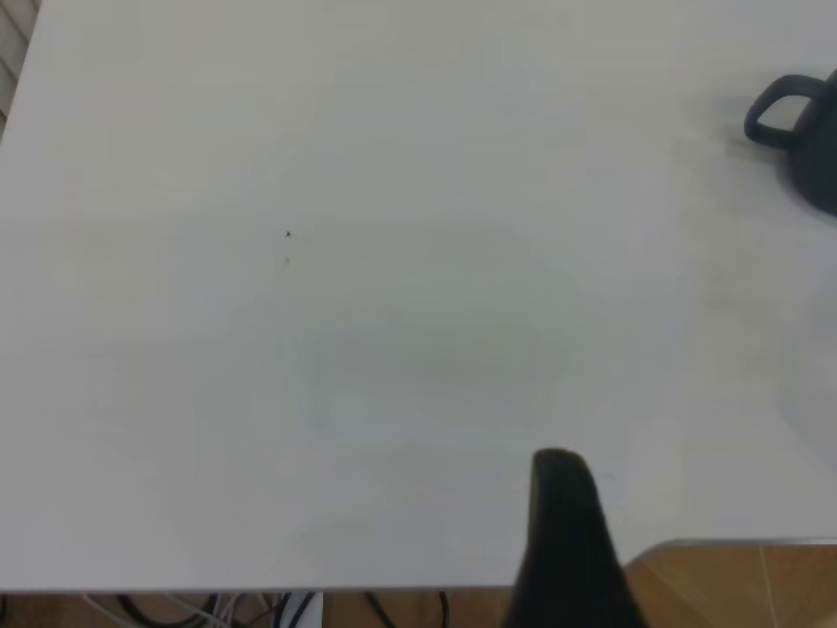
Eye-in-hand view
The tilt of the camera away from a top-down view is 26 degrees.
